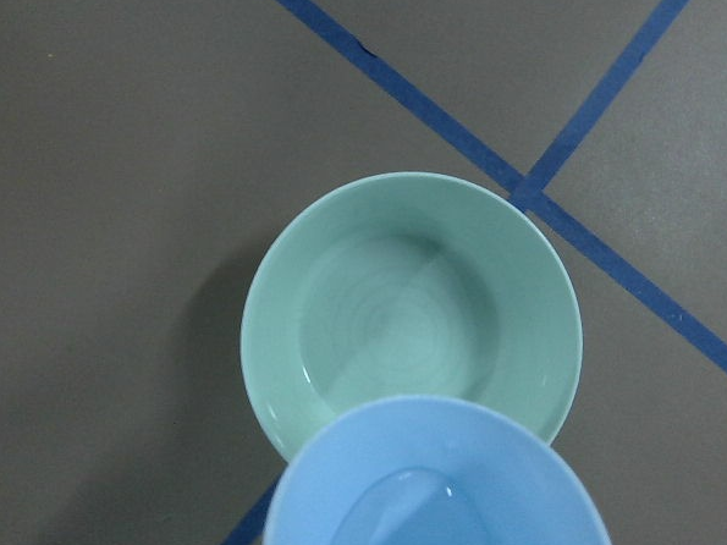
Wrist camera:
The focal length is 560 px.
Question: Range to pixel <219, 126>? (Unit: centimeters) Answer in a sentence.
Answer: Pixel <219, 126> sits 24.1 centimetres from the camera.

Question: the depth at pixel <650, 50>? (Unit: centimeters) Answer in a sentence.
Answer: The distance from the camera to pixel <650, 50> is 25.1 centimetres.

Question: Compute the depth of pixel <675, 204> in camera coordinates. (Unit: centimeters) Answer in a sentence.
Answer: Pixel <675, 204> sits 24.7 centimetres from the camera.

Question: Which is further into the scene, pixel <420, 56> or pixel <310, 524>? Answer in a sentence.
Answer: Of pixel <420, 56> and pixel <310, 524>, the one sitting further away is pixel <420, 56>.

